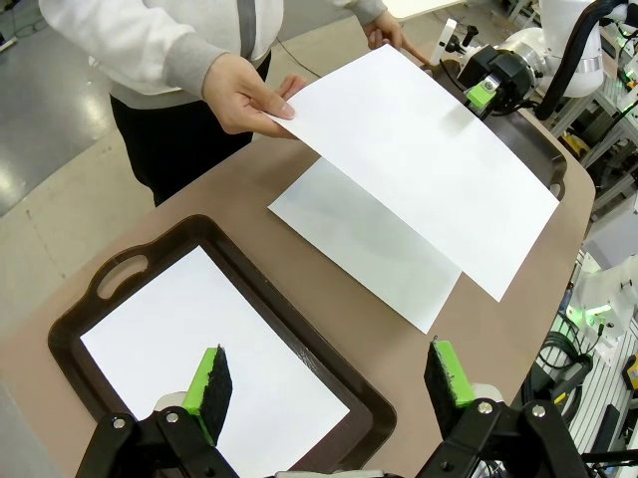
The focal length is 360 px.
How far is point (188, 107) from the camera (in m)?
0.603
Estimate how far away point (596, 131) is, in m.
1.821
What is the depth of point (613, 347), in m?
0.715
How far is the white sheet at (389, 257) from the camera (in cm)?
55.3
